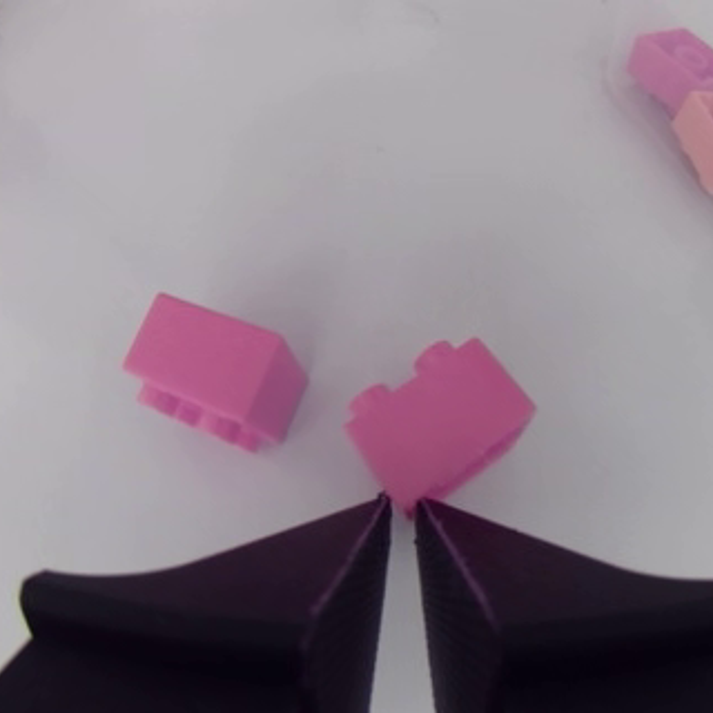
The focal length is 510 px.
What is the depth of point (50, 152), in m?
0.150
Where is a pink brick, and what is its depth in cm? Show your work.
Pixel: (433, 426)
Edges: (371, 466), (507, 374)
Apparent span = √((507 - 371)² + (466 - 374)²) = 164 px
Actual span ≈ 3.3 cm
Depth = focal length × actual span / apparent span = 510 × 3.3 / 164 = 10.3 cm
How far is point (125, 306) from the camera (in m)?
0.131
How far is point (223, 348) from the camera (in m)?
0.096
